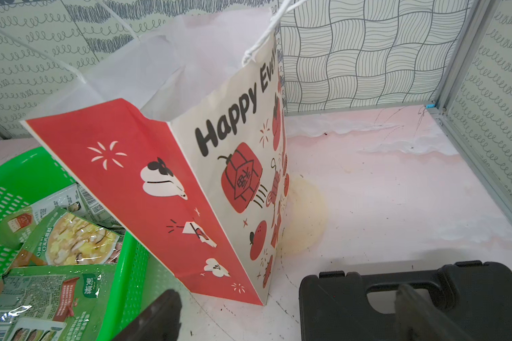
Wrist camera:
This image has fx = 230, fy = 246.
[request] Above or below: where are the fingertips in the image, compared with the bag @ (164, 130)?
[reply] Below
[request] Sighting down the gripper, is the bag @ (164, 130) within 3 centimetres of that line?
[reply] No
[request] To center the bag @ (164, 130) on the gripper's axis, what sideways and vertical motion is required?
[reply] Left: 2.6 inches, up: 2.0 inches
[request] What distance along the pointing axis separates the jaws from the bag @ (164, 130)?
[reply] 2.1 inches
